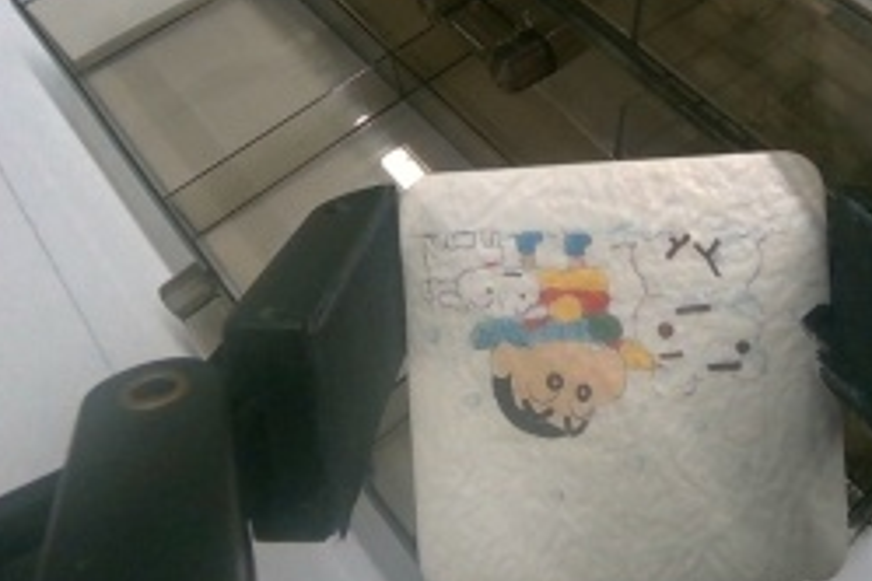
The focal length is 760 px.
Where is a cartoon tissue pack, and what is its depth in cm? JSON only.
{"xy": [628, 446], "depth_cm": 8.5}
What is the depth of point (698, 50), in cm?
11.6
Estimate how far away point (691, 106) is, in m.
0.125
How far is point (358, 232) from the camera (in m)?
0.084
